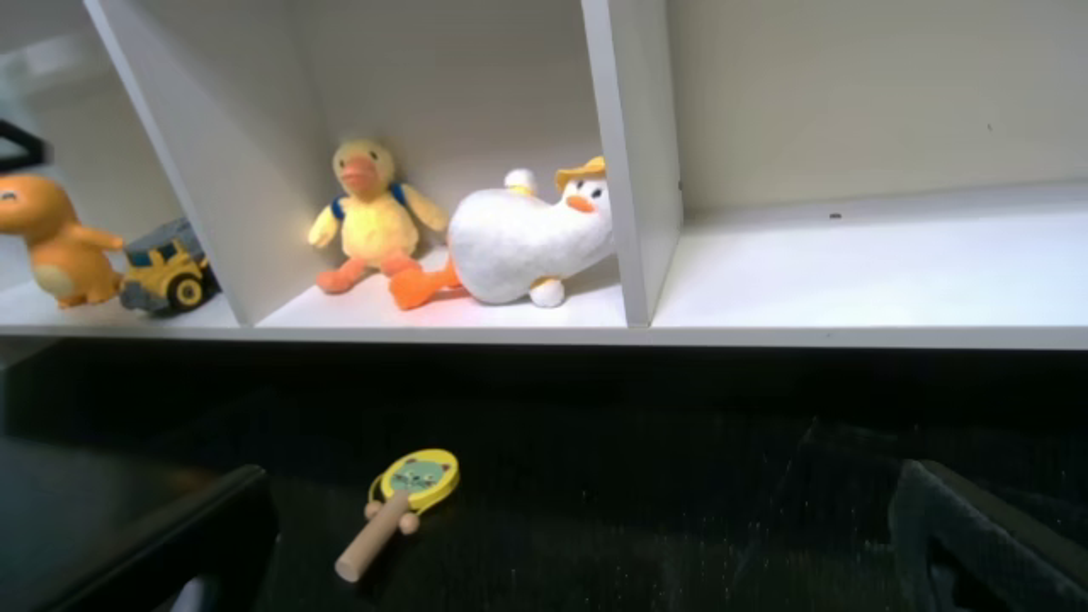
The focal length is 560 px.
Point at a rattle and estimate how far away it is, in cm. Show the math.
Pixel: (420, 478)
Edges: (335, 564), (447, 452)
Apparent span = sqrt((447 - 335)**2 + (564 - 452)**2) = 158 px
Real span ~ 9.4 cm
Depth = focal length * real span / apparent span = 560 * 9.4 / 158 = 33.3 cm
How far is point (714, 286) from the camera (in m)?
0.347
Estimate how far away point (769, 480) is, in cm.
31.2
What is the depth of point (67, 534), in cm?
39.3
